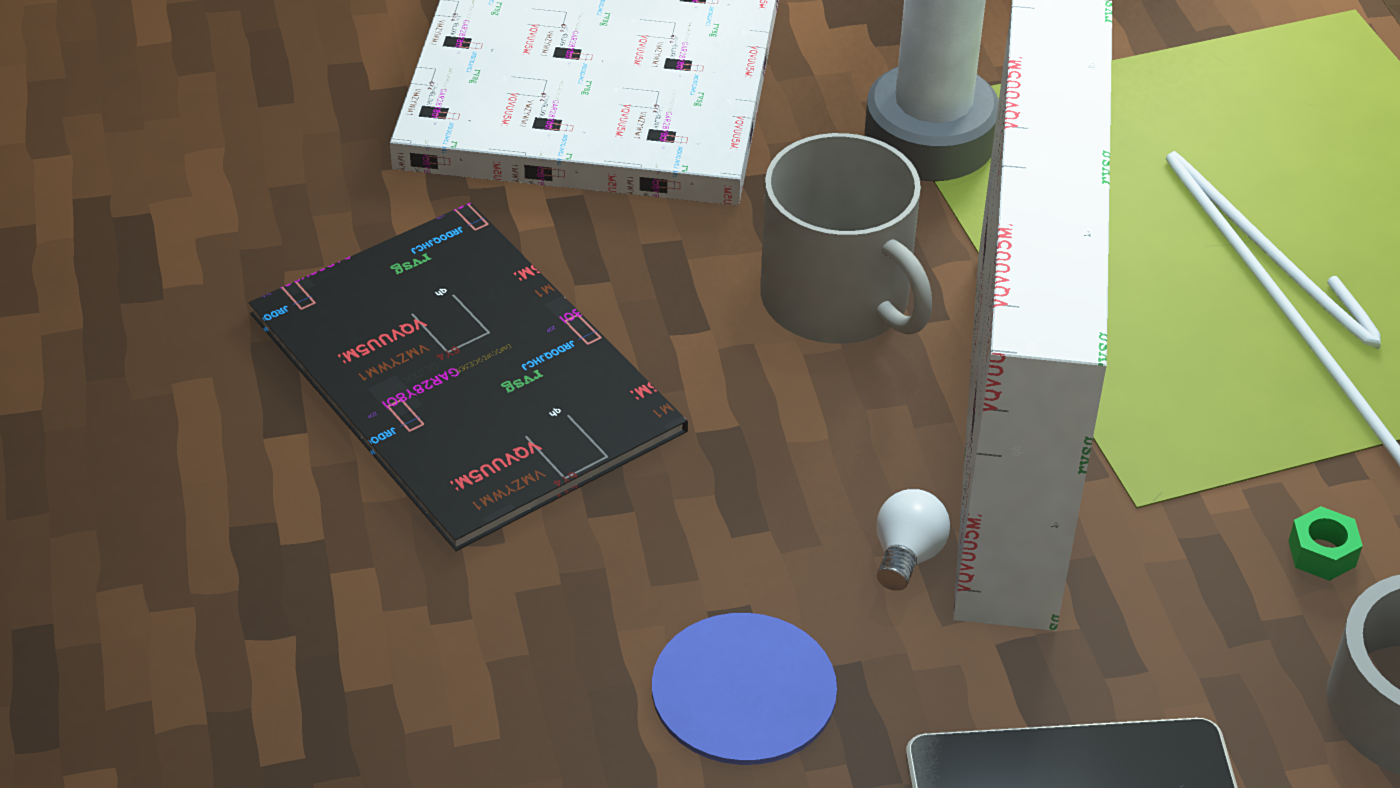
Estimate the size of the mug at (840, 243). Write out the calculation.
Real span ≈ 11.9 cm
Edge pixels: (829, 134), (851, 342)
Span in the image = √((851 − 829)² + (342 − 134)²) = 209 px
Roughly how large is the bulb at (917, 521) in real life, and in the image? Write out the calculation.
Real span ≈ 4.2 cm
Edge pixels: (882, 559), (937, 500)
Span in the image = √((937 − 882)² + (559 − 500)²) = 81 px
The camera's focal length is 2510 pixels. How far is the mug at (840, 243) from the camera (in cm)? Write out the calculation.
Distance from the camera = focal length × real span ÷ span in the image = 2510 × 11.9 ÷ 209 = 142.9 cm
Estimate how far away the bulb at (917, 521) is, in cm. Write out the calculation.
Distance from the camera = focal length × real span ÷ span in the image = 2510 × 4.2 ÷ 81 = 130.1 cm
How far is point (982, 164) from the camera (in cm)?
152.2
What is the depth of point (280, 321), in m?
1.413
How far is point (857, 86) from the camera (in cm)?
158.4
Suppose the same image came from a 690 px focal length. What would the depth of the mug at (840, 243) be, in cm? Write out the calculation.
Distance from the camera = focal length × real span ÷ span in the image = 690 × 11.9 ÷ 209 = 39.3 cm
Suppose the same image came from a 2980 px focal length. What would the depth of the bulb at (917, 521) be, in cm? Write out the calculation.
Distance from the camera = focal length × real span ÷ span in the image = 2980 × 4.2 ÷ 81 = 154.5 cm
